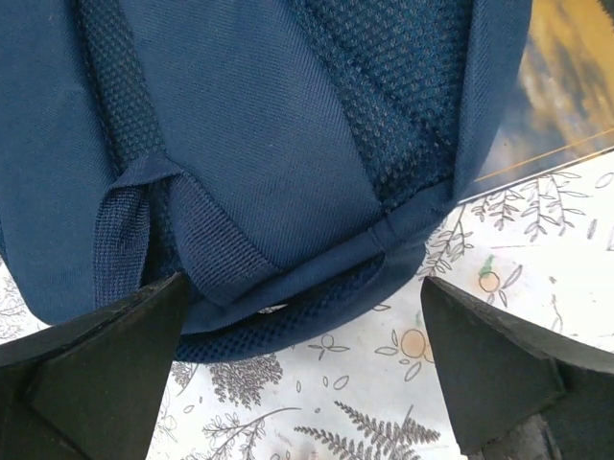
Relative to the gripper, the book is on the right.
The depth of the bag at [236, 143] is 134 mm.
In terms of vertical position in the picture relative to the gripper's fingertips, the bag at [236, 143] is further up.
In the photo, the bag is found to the left of the gripper.
